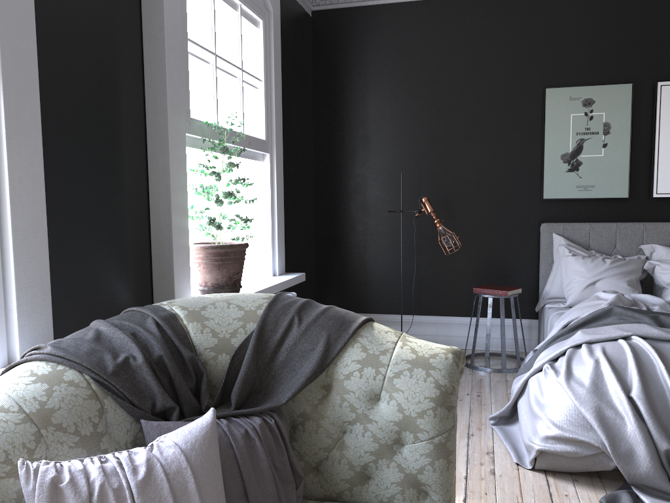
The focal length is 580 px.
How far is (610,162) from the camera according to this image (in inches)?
216

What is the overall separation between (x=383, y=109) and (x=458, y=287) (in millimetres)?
1998

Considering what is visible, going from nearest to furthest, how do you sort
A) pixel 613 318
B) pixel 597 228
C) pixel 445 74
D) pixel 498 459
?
1. pixel 498 459
2. pixel 613 318
3. pixel 597 228
4. pixel 445 74

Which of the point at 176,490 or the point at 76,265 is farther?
the point at 76,265

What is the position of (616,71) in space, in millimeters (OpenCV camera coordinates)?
(2641, -1799, 5440)

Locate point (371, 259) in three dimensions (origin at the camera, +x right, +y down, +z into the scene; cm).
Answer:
(39, -4, 618)

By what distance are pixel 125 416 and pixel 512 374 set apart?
400cm

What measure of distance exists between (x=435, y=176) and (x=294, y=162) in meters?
1.47

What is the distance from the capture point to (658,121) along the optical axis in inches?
211

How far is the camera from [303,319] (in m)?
2.17

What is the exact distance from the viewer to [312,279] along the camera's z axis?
20.5 feet

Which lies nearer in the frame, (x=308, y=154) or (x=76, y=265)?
(x=76, y=265)

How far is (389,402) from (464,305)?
411cm

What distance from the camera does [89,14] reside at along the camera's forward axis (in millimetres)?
2664

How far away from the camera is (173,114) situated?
313 cm

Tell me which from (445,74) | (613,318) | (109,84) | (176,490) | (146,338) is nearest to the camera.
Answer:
(176,490)

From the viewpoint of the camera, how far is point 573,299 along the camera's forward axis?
4.97m

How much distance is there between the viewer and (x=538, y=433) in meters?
3.21

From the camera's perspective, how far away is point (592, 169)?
18.1 feet

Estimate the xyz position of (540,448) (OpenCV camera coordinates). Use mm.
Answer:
(1106, 1002, 3129)

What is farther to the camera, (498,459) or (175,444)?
(498,459)

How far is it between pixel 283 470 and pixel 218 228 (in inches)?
72.4

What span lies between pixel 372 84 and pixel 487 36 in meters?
1.21
